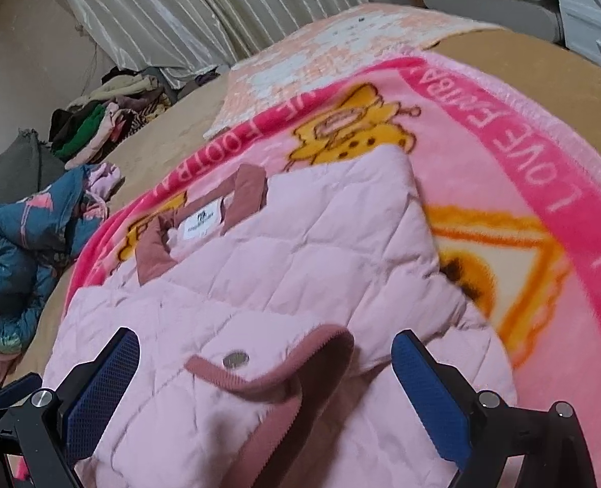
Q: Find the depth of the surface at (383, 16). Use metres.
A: about 0.841 metres
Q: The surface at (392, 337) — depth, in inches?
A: about 7.6 inches
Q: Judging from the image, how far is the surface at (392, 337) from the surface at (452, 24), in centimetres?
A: about 78.5 centimetres
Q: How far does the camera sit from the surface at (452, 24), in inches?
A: about 22.4 inches
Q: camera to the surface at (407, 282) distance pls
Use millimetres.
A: about 208 millimetres
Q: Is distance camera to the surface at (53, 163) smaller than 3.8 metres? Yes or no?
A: yes
